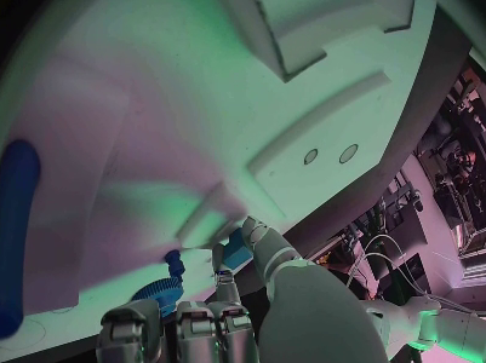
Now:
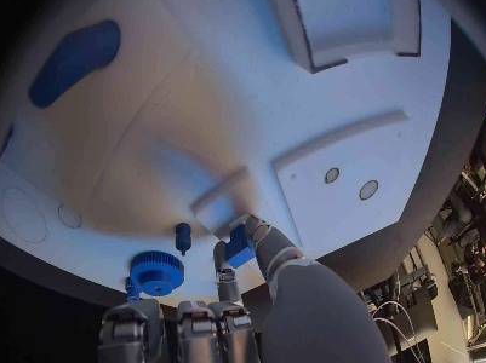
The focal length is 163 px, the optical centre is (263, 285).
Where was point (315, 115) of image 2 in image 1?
[287, 106]
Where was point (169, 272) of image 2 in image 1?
[168, 295]
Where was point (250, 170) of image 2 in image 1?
[226, 182]
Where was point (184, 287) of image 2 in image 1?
[184, 295]
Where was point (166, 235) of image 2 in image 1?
[158, 265]
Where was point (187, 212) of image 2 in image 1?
[173, 241]
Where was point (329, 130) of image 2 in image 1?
[303, 114]
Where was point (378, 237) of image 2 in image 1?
[360, 180]
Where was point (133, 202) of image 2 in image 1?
[118, 262]
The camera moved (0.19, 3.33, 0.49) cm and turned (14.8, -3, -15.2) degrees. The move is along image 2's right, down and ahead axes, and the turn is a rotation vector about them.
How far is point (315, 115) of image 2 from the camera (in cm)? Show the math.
Match in image 1: (287, 106)
Lens distortion: too large to triangulate
Estimated depth ≈ 7.8 cm
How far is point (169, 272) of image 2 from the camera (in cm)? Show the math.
Match in image 1: (168, 295)
Lens distortion: too large to triangulate
Estimated depth ≈ 15.6 cm
